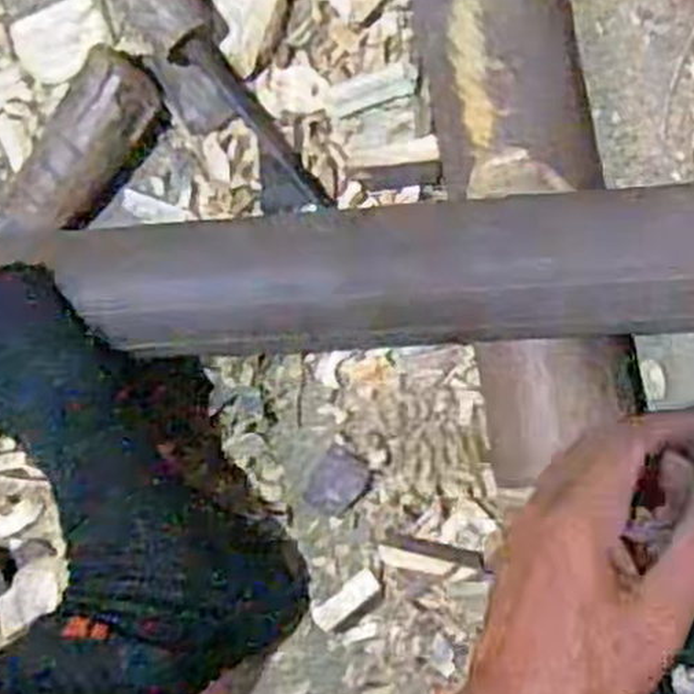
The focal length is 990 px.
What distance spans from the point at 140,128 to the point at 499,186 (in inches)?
8.52

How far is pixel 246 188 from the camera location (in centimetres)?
57.2

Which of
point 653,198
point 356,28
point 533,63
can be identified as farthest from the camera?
point 356,28

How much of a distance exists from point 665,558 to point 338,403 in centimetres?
23.2

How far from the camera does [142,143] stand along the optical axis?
1.918 feet

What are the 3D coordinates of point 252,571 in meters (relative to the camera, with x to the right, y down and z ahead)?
(-0.052, 0.127, 0.577)

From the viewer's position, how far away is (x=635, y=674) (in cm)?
37.7

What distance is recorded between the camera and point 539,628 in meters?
0.387

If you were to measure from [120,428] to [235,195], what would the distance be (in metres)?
0.144

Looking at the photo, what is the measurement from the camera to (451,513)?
21.90 inches

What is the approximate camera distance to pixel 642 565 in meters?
0.386

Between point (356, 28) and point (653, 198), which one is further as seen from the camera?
point (356, 28)

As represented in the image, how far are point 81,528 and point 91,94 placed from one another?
0.776ft

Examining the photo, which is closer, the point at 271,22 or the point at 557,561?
the point at 557,561

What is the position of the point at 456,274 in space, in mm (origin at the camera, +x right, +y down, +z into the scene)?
(56, -37, 494)

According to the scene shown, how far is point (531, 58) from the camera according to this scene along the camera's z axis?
50.2 centimetres

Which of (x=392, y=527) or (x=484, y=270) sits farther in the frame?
(x=392, y=527)

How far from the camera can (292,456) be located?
57.5 centimetres

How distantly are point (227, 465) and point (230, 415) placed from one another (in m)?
0.028

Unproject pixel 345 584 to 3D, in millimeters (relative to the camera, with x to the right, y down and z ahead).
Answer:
(1, 134, 571)

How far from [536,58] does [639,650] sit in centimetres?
29.5

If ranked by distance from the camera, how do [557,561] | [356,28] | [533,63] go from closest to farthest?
[557,561] < [533,63] < [356,28]

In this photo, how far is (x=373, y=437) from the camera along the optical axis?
0.568 metres
